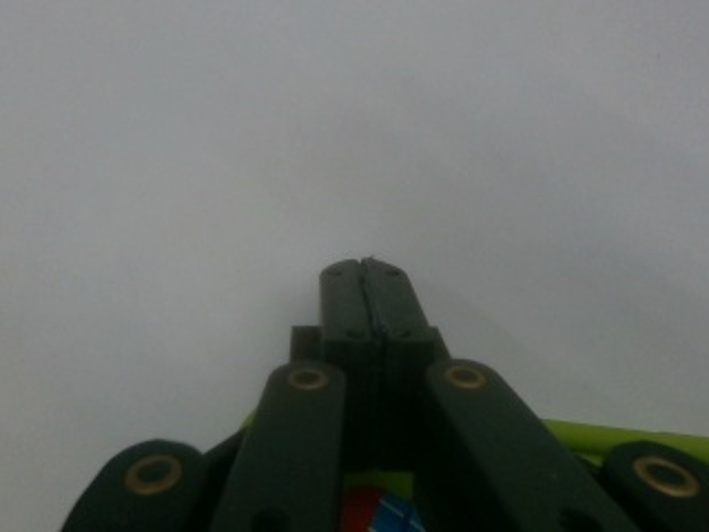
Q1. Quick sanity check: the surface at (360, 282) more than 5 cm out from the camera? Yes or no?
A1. yes

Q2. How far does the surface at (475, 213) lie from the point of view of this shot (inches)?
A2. It's roughly 5.2 in from the lens.

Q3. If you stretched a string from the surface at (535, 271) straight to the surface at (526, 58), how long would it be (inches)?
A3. Around 2.8 in.

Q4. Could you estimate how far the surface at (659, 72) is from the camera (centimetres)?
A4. Approximately 15.3 cm.

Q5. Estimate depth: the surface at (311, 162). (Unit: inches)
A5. Depth: 5.3 in.

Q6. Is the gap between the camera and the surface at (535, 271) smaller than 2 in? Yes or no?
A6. no

